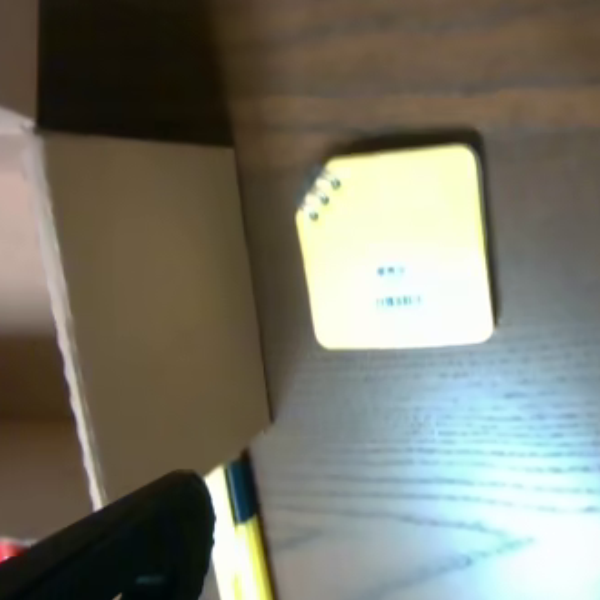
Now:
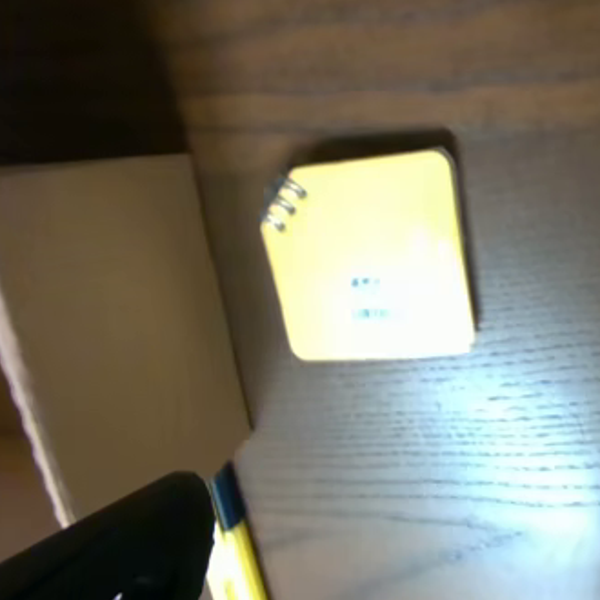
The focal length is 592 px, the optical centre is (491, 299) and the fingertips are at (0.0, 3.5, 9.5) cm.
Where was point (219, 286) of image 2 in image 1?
[251, 275]
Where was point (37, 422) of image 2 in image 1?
[81, 400]
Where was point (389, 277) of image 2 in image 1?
[414, 267]
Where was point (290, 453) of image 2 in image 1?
[306, 447]
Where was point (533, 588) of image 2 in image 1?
[544, 599]
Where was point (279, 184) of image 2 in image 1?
[315, 175]
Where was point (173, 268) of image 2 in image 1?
[212, 250]
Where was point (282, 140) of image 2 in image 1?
[320, 138]
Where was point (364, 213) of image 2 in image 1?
[393, 204]
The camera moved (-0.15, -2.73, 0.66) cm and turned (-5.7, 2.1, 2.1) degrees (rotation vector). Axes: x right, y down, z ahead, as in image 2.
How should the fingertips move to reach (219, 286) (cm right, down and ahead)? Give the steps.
In image 1: (251, 275)
Lens distortion: small
With the camera's turn undone = (251, 275) rotated by (5.7, -2.1, -2.1) degrees = (221, 224)
Disparity in y = 224 - 286 = -62 px
Pixels from centre = 224 - 299 = -75 px
Depth = (focal length * move down - pixels from centre * move ahead) / disparity = (592 * (-2.73) - (-75) * 0.66) / (-62) = (-1616.16 - (-49.5)) / (-62) = -1566.66 / (-62) = 25.3 cm
Right of the camera = (x - centre x) * depth / focal length = (219 - 491) * 25.3 / 592 = -11.6 cm
Down from the camera = (y - centre y) * depth / focal length = (286 - 299) * 25.3 / 592 = -0.6 cm
Offset = (right, down, depth) - fingertips = (-11.6, -0.6, 25.3) - (0.0, 3.5, 9.5) = (-11.6, -4.1, 15.8) cm
Between the fingers? no
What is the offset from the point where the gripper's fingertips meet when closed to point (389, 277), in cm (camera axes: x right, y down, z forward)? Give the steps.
In image 1: (414, 267)
Lens distortion: small
With the camera's turn undone = (414, 267) rotated by (5.7, -2.1, -2.1) degrees = (389, 210)
Disparity in y = 210 - 277 = -67 px
Pixels from centre = 210 - 299 = -89 px
Depth = (focal length * move down - pixels from centre * move ahead) / disparity = (592 * (-2.73) - (-89) * 0.66) / (-67) = (-1616.16 - (-58.74)) / (-67) = -1557.42 / (-67) = 23.2 cm
Right of the camera = (x - centre x) * depth / focal length = (389 - 491) * 23.2 / 592 = -4.0 cm
Down from the camera = (y - centre y) * depth / focal length = (277 - 299) * 23.2 / 592 = -0.9 cm
Offset = (right, down, depth) - fingertips = (-4.0, -0.9, 23.2) - (0.0, 3.5, 9.5) = (-4.0, -4.4, 13.7) cm
Between the fingers? no
